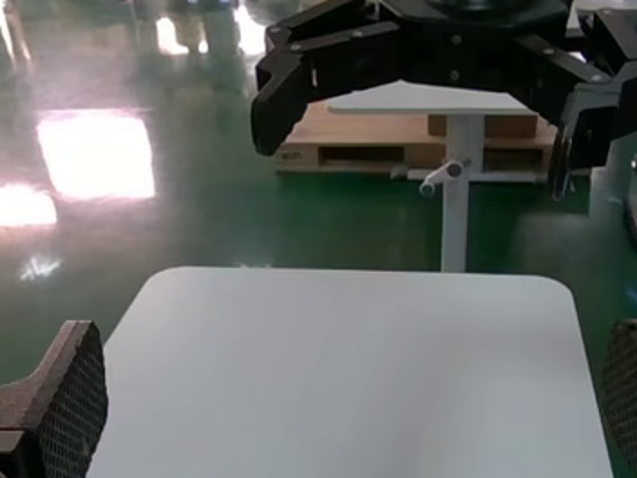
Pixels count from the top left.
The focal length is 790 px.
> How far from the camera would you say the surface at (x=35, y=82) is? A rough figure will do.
Depth: 3.9 meters.
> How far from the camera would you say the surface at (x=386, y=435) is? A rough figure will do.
Depth: 0.8 meters.
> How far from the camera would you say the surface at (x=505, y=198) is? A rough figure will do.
Depth: 2.5 meters.
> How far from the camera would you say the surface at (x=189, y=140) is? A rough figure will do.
Depth: 3.4 meters.
